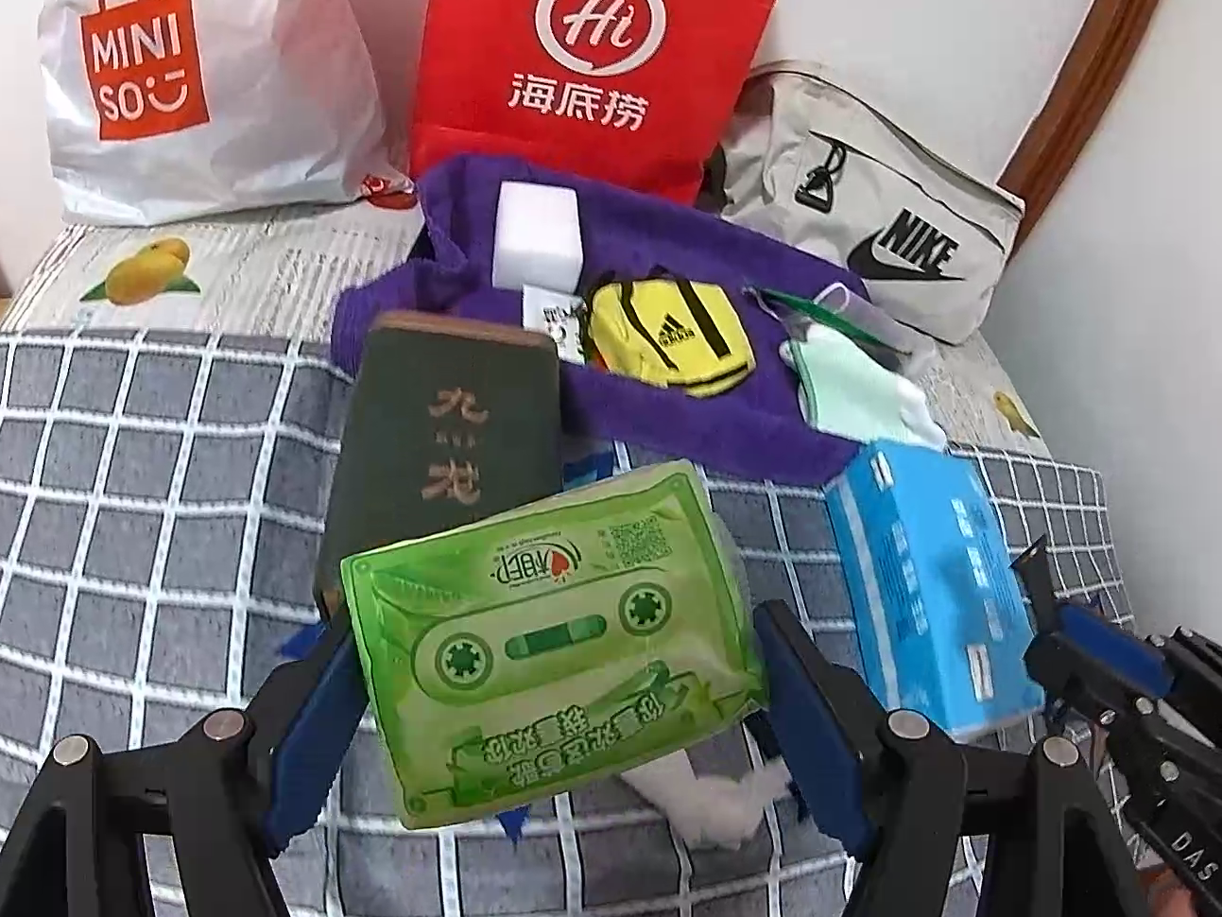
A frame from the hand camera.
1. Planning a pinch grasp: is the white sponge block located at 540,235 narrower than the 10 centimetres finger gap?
yes
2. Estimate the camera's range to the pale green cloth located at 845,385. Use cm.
about 30.4 centimetres
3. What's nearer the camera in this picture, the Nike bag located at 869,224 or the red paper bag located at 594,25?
the red paper bag
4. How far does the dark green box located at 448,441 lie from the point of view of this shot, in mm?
about 194 millimetres
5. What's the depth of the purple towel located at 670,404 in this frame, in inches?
about 10.7 inches
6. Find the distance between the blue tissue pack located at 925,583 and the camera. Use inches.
about 8.8 inches
